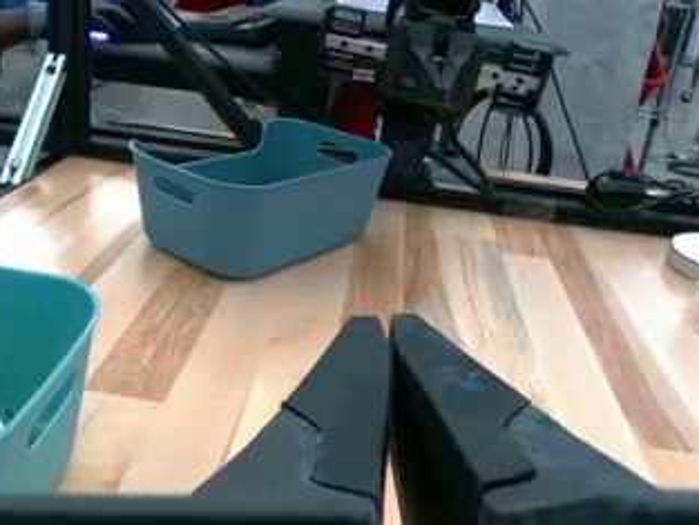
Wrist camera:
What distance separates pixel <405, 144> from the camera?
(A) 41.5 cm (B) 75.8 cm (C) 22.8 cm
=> B
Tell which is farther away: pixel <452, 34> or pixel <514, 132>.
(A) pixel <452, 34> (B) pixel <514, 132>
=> B
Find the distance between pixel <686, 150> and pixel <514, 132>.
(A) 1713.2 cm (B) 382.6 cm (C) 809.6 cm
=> B
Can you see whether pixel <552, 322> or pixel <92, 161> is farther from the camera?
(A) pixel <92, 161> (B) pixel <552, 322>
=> A
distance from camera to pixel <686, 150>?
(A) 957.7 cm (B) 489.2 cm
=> B
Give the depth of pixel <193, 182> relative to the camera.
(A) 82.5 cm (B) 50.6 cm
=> B
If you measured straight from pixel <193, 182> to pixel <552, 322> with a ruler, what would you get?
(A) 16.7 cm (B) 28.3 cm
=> B
